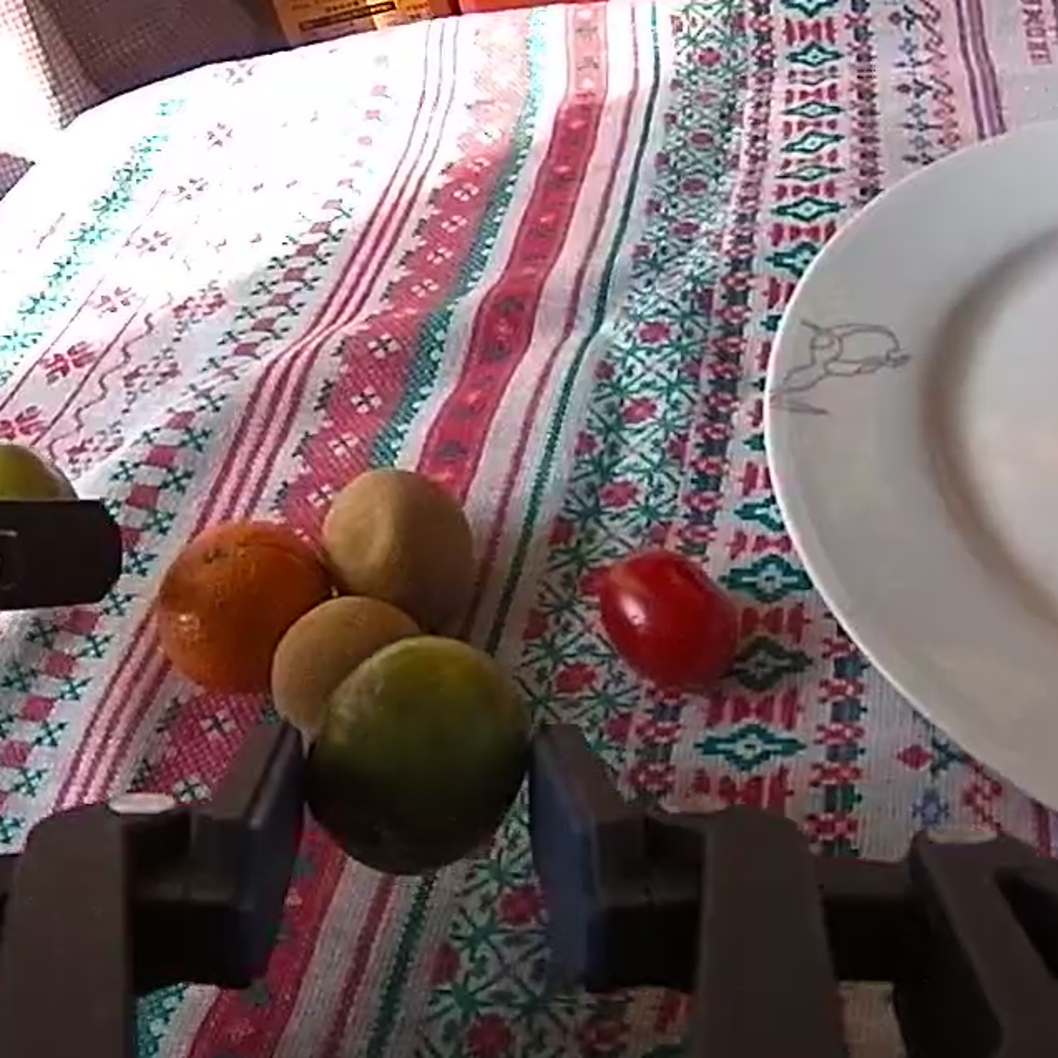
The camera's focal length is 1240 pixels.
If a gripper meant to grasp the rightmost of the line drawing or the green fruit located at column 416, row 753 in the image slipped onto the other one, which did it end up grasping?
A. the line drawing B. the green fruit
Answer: B
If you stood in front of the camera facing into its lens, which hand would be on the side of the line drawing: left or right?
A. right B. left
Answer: B
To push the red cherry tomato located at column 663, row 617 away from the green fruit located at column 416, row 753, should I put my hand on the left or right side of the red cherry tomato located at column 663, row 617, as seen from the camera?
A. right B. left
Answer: B
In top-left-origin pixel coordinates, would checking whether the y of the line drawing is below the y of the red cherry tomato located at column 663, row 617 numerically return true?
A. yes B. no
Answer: A
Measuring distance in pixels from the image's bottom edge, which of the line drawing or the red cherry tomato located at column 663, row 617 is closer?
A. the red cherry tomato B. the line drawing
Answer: A
